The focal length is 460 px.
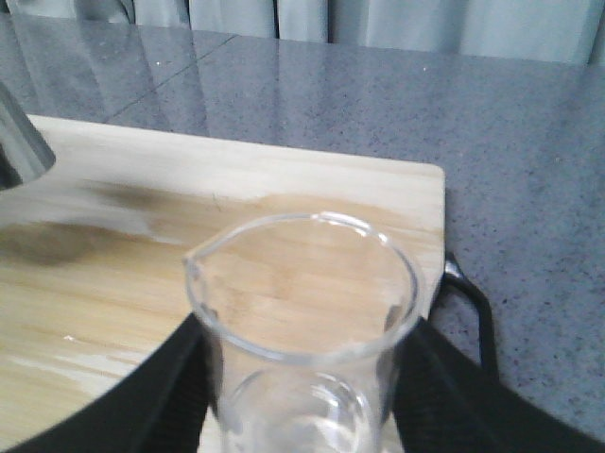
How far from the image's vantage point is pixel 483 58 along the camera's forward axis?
1.710 feet

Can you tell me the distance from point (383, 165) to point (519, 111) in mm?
187

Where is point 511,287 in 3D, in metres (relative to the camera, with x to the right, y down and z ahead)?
(0.101, 0.035, 0.229)

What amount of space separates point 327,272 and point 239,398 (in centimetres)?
3.9

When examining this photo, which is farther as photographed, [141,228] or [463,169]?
[463,169]

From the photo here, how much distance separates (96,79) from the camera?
0.46 meters

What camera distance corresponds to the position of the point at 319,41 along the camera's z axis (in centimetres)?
57.2

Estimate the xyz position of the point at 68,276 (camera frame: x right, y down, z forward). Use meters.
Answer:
(-0.105, 0.027, 0.207)

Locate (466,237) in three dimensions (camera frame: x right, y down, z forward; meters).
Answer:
(0.090, 0.012, 0.261)

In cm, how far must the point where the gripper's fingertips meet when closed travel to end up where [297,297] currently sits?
1.5

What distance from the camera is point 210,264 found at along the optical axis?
107mm

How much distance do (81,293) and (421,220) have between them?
0.544 feet

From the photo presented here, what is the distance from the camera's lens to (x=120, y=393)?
79mm

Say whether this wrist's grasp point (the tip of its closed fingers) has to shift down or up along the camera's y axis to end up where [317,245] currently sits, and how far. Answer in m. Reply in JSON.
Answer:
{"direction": "up", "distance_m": 0.024}

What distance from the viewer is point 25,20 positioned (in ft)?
2.12

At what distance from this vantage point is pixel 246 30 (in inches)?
23.30

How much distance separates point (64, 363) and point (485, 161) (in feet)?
0.94

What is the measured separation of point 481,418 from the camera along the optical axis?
68mm

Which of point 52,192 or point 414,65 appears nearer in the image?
point 52,192

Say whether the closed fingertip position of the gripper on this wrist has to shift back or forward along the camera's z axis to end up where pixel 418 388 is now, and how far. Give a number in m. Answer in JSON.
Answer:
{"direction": "back", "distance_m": 0.020}

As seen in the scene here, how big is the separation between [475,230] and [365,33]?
0.38m

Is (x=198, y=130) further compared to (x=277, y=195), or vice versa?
(x=198, y=130)

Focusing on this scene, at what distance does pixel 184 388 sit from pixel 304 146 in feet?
0.91

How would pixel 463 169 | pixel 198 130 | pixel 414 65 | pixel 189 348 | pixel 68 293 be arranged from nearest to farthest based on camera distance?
pixel 189 348 < pixel 68 293 < pixel 463 169 < pixel 198 130 < pixel 414 65

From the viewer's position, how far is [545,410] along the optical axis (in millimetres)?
176

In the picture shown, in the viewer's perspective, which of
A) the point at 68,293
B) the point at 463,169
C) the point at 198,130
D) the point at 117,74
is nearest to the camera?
the point at 68,293

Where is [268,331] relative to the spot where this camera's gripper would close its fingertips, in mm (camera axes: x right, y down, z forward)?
(-11, 1, 16)
